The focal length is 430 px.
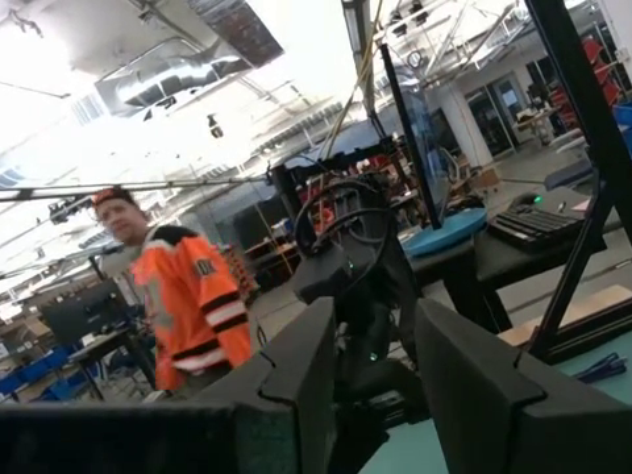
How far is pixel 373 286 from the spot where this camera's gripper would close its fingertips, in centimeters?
34.8

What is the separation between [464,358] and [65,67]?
174.28 inches

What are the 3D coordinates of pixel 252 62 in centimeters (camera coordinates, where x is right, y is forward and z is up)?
(-62.0, 421.1, 170.4)

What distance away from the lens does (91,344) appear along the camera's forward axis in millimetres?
4256

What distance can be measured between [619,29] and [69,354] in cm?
583.6

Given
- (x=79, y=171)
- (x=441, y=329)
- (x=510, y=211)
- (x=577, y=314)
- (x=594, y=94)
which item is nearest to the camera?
(x=441, y=329)

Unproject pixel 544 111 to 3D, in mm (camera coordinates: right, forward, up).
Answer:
(2751, 4980, 1513)

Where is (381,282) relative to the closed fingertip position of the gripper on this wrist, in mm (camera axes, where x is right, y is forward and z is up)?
(56, 358, -30)

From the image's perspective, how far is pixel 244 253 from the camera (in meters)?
5.571

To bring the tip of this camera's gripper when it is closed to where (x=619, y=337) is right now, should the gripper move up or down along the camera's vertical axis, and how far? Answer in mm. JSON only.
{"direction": "down", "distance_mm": 142}

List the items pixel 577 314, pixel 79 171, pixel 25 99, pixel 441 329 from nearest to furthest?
pixel 441 329, pixel 577 314, pixel 25 99, pixel 79 171

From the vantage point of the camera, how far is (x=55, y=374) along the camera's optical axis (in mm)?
4139

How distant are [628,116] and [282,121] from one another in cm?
377.3

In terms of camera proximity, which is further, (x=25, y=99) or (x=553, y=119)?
(x=553, y=119)

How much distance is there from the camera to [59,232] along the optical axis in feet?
17.158

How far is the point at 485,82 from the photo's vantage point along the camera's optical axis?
17.064 ft

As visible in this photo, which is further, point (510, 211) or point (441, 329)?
point (510, 211)

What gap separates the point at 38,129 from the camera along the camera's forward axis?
165.85 inches

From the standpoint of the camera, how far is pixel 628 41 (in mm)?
3477

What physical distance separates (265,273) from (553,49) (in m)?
5.119

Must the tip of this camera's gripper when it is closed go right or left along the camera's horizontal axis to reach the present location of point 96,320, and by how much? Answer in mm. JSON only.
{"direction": "left", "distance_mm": 2182}

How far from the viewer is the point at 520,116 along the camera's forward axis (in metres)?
5.159

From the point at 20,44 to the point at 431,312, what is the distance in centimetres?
418.0

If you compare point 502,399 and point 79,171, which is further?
point 79,171

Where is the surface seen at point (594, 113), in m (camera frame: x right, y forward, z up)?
(0.416, 0.613, 0.184)

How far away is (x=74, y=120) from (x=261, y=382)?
4.956 m

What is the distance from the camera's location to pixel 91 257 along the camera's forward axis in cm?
524.2
